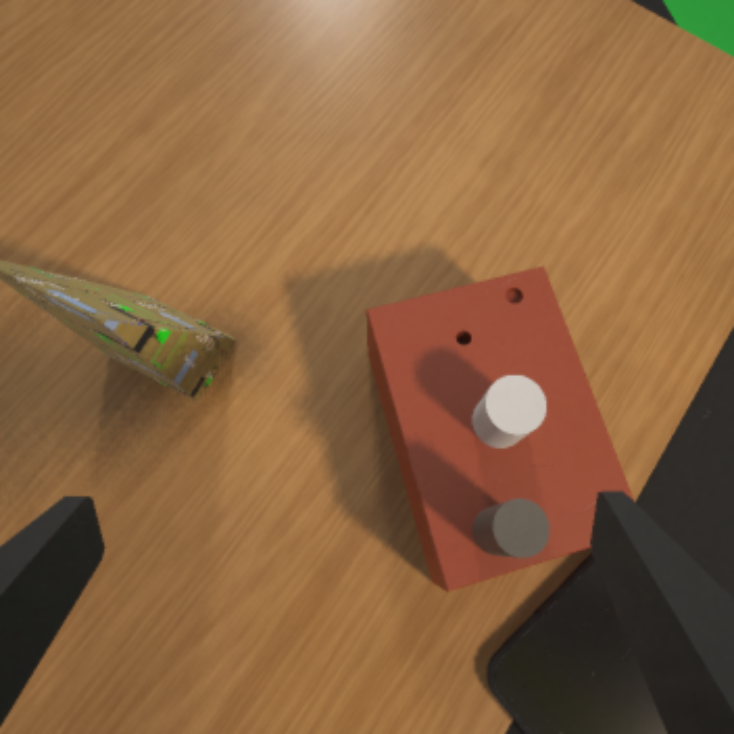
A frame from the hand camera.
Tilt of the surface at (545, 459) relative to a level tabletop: 0 degrees
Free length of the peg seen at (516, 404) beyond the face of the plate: 0.027 meters
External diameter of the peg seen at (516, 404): 0.019 meters
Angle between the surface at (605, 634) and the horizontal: 0 degrees
